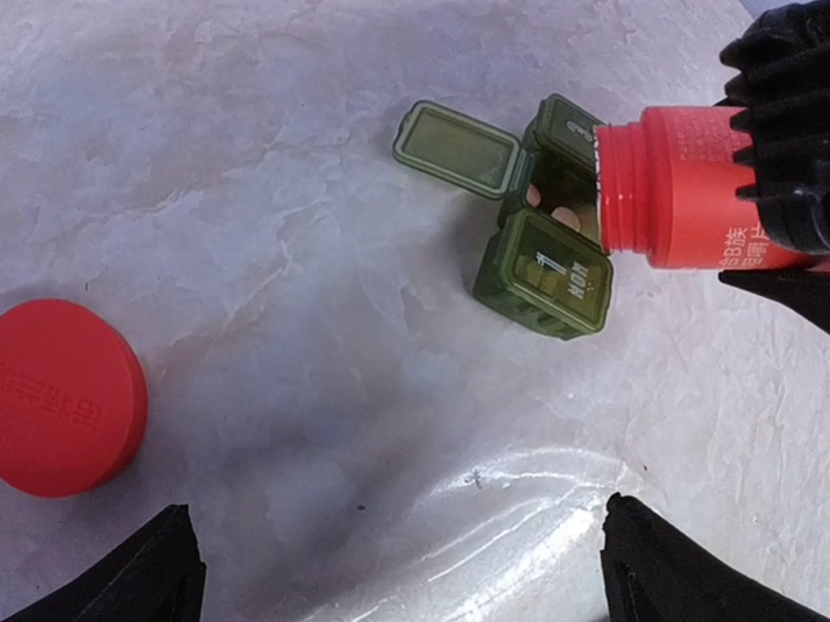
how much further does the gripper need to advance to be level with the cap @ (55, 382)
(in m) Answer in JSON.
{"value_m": 0.017}
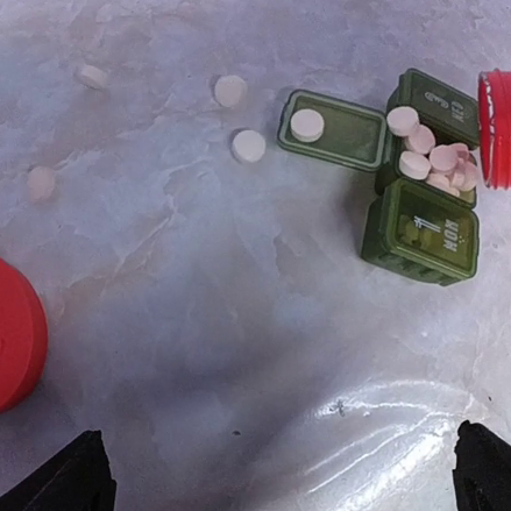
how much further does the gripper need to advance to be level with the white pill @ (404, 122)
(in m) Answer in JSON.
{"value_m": 0.090}
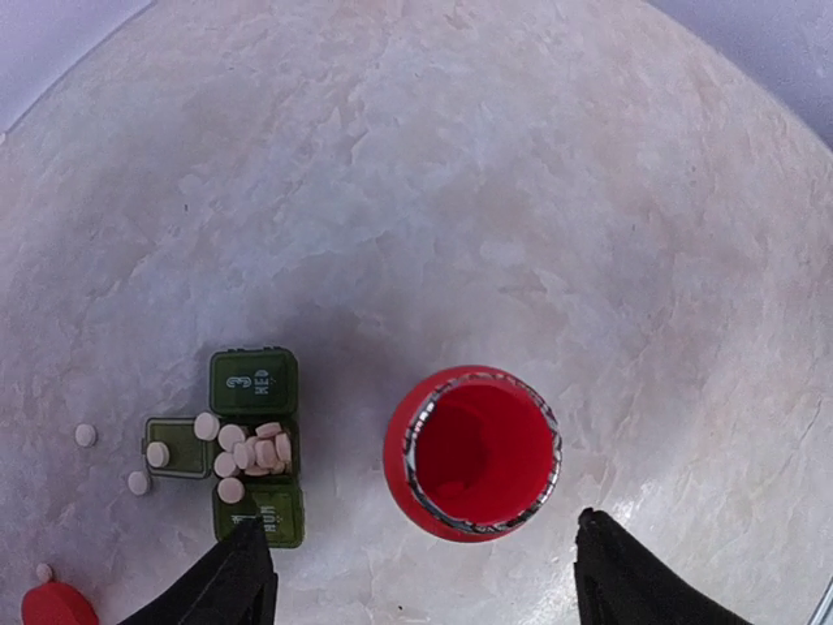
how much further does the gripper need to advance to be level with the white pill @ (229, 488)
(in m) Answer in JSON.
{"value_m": 0.062}
